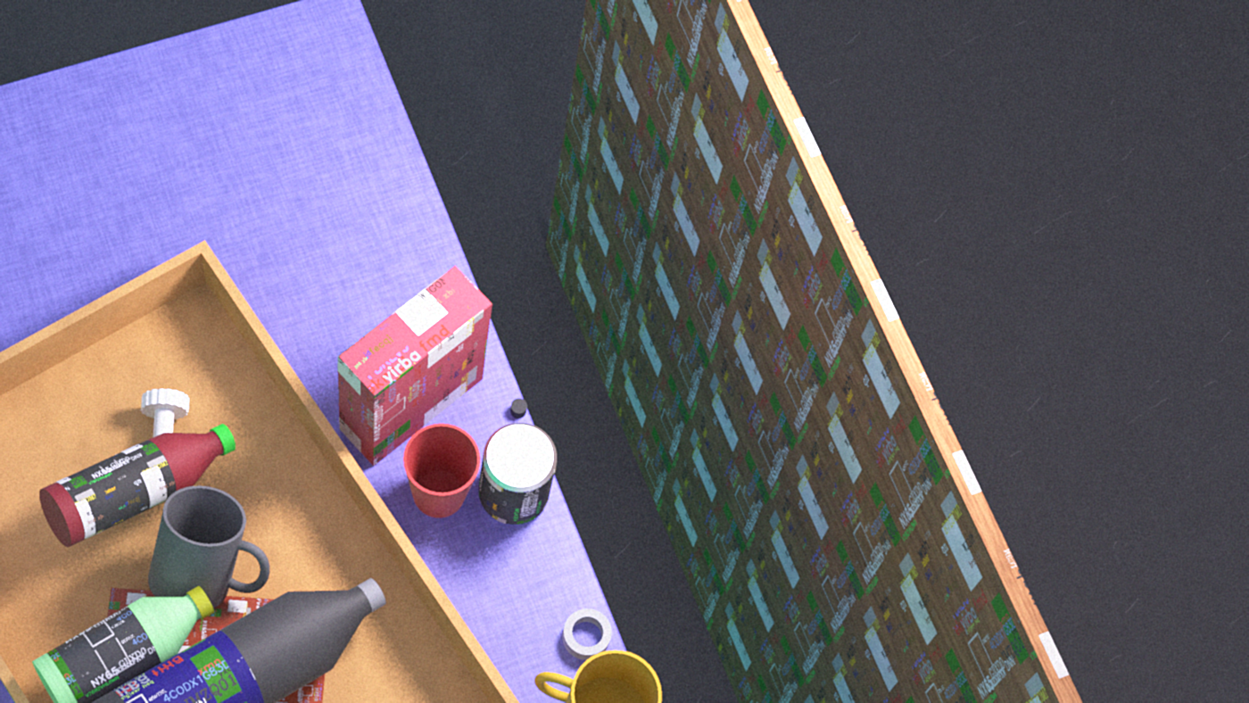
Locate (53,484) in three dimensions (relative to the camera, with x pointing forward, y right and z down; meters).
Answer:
(2.241, -0.555, 0.130)

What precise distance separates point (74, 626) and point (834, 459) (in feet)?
2.71

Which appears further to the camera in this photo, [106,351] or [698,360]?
[698,360]

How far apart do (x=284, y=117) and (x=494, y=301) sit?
980 millimetres

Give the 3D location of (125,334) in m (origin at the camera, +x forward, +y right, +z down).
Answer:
(2.426, -0.525, -0.017)

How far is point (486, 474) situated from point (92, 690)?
0.43 meters

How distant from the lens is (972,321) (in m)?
3.57

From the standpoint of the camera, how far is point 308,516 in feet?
7.77

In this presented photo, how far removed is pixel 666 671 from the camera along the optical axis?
3.30m

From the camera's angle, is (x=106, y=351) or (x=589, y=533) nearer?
(x=106, y=351)

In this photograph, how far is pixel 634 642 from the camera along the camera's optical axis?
3.31 m

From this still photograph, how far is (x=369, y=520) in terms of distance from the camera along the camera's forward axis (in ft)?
7.74

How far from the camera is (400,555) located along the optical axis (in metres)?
2.32

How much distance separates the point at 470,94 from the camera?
3631mm

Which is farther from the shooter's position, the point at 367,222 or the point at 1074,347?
the point at 1074,347

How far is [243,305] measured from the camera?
237.5 cm

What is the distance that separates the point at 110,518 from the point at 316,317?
33.7 cm
